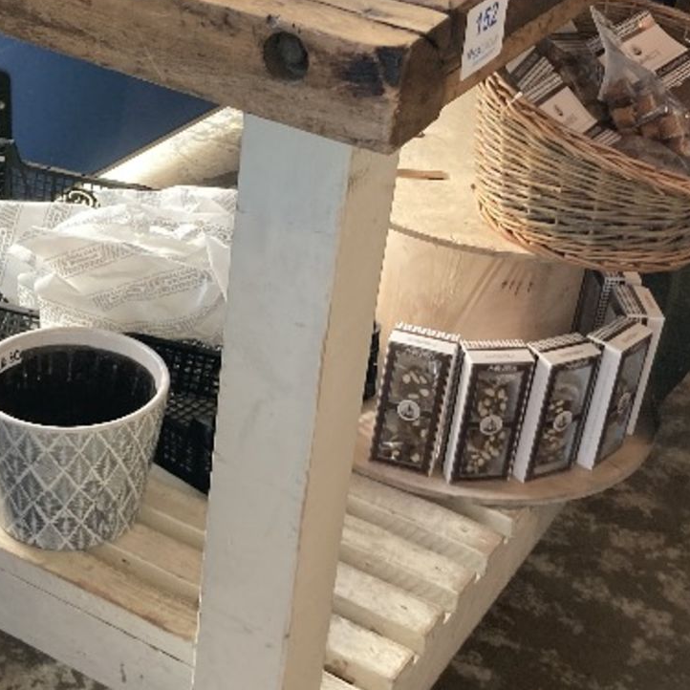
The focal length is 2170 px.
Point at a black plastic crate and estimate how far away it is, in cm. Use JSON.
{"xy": [4, 318], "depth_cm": 237.3}
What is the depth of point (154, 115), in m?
3.31
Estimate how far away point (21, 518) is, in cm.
209.2
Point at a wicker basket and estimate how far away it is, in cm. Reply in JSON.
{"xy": [611, 181], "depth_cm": 197.2}
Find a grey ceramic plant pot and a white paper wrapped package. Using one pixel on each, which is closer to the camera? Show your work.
Grey ceramic plant pot: pixel (66, 454), depth: about 202.6 cm
White paper wrapped package: pixel (110, 259), depth: about 230.8 cm
Compare the depths: 202.6 < 230.8
Answer: grey ceramic plant pot
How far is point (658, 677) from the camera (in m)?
2.27
